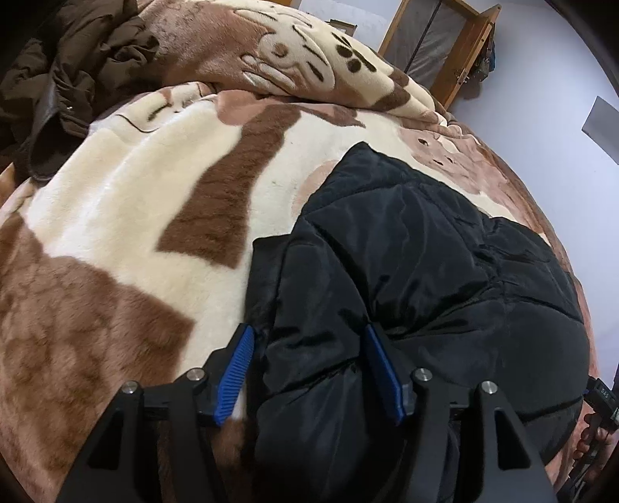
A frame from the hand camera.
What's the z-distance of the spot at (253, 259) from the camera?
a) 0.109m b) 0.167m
b)
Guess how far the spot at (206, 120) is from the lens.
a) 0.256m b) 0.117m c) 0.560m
a)
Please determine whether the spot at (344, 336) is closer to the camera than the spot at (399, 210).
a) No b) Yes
b)
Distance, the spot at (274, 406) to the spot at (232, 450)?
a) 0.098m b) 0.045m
b)
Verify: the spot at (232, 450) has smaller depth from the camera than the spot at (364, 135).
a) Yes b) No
a)
